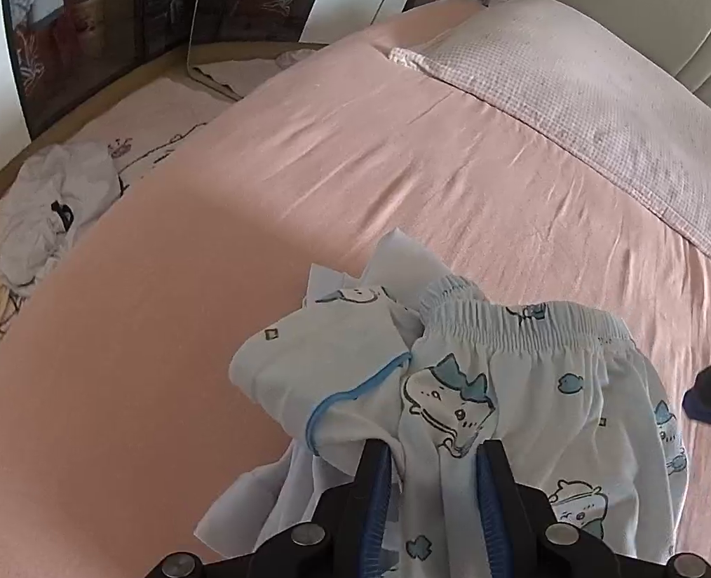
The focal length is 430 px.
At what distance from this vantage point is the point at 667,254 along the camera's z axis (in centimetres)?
36.9

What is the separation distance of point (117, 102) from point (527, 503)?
1305 millimetres

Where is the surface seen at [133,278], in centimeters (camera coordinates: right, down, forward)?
(-13.7, -0.9, 24.0)

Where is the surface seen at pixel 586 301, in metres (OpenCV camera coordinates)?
(0.178, 0.007, 0.301)

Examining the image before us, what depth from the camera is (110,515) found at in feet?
0.537

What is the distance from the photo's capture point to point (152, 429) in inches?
7.66

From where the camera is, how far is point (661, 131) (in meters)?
0.426

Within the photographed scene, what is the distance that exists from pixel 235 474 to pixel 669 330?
365 millimetres

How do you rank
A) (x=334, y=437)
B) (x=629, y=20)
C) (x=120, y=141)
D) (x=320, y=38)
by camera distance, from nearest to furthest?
(x=334, y=437), (x=629, y=20), (x=120, y=141), (x=320, y=38)

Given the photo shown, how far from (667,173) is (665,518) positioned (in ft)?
1.458

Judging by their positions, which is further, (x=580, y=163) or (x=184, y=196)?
(x=580, y=163)

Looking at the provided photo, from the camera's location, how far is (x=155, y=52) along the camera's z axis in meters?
1.088

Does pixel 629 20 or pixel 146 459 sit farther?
pixel 629 20

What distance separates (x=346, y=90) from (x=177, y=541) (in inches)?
15.58

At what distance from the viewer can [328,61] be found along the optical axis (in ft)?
1.416

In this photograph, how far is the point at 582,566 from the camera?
54 millimetres

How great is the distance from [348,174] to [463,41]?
303 millimetres

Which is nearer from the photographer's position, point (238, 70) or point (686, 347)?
point (686, 347)

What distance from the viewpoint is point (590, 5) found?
55.1 cm

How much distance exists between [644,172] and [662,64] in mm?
376

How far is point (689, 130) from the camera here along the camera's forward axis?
17.92 inches

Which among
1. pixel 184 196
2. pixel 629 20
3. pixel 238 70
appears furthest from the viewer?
pixel 238 70

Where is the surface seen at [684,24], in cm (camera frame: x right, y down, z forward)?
(52.6, -48.6, 47.6)
